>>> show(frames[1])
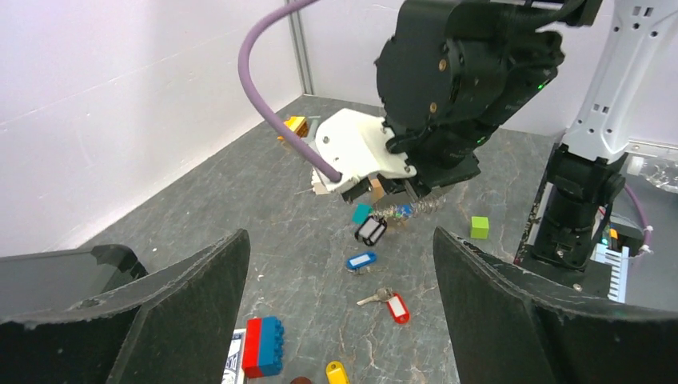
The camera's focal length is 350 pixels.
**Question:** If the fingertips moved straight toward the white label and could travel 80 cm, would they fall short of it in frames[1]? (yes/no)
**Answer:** No.

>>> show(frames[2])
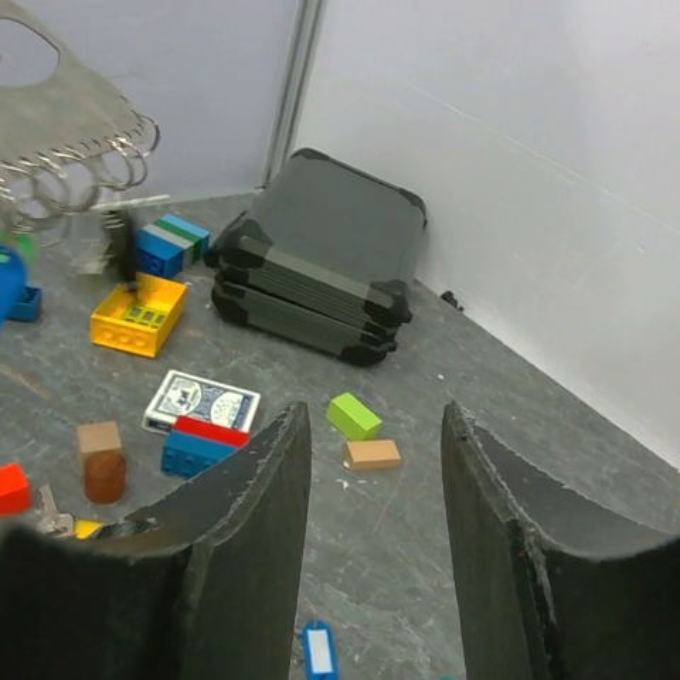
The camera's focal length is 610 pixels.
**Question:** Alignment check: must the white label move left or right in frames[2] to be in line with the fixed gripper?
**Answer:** Right.

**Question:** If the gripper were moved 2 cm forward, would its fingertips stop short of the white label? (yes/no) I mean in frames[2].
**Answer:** Yes.

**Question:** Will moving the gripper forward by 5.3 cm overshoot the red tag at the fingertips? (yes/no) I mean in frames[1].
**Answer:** No.

